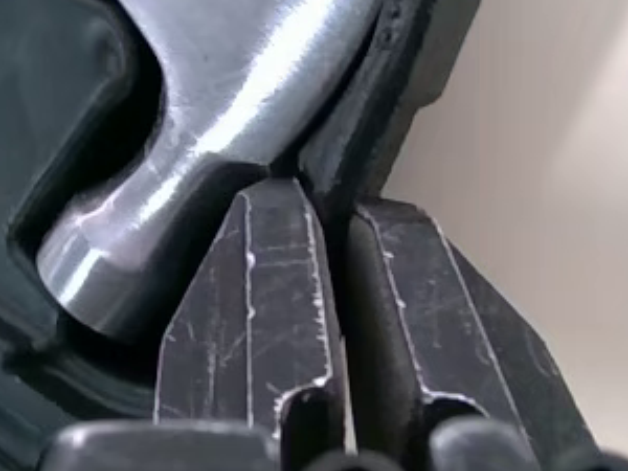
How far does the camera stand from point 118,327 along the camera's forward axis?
11.3cm

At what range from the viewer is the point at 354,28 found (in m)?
0.10

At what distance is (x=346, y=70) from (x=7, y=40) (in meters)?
0.06

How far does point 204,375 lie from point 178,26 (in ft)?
0.17

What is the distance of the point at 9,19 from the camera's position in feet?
0.39

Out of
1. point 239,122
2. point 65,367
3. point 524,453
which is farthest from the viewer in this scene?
point 65,367

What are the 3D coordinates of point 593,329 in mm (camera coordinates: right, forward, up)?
(42, 129, -14)

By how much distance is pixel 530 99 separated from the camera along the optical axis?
0.14m

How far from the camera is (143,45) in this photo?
0.11 meters

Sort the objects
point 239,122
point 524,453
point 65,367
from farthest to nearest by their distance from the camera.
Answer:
point 65,367, point 239,122, point 524,453

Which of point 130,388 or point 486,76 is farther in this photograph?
point 486,76

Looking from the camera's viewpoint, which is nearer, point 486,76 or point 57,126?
point 57,126

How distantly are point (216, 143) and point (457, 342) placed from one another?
0.141 feet

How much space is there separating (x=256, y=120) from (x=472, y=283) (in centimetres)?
3.4

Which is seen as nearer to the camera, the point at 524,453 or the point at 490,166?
the point at 524,453

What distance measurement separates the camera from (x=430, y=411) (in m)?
0.07

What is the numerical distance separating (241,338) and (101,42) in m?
0.06

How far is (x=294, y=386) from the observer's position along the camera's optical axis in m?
0.06

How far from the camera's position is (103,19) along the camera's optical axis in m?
0.11

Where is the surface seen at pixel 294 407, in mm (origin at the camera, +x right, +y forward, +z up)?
(-1, 63, -13)

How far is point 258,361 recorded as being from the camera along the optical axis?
6.7 centimetres

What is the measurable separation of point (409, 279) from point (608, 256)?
0.06 m

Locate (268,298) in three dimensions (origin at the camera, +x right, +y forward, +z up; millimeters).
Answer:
(-4, 74, -5)
